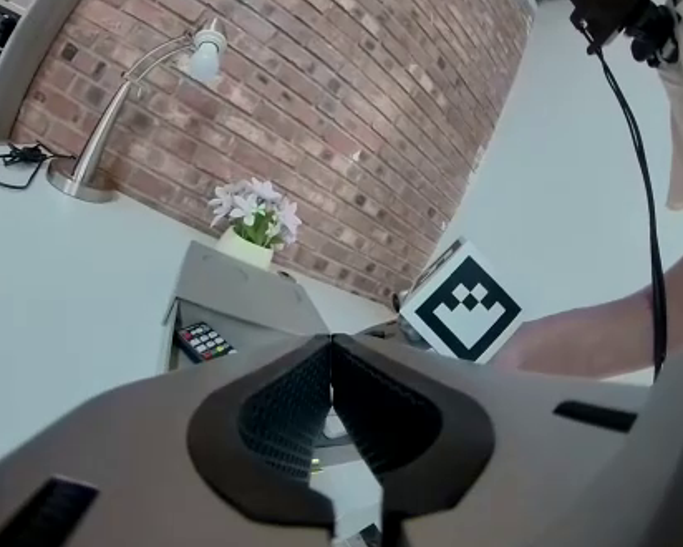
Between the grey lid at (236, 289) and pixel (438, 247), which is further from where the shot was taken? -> pixel (438, 247)
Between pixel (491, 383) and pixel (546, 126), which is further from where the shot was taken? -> pixel (546, 126)
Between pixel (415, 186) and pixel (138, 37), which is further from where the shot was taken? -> pixel (415, 186)
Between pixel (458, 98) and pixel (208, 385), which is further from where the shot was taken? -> pixel (458, 98)
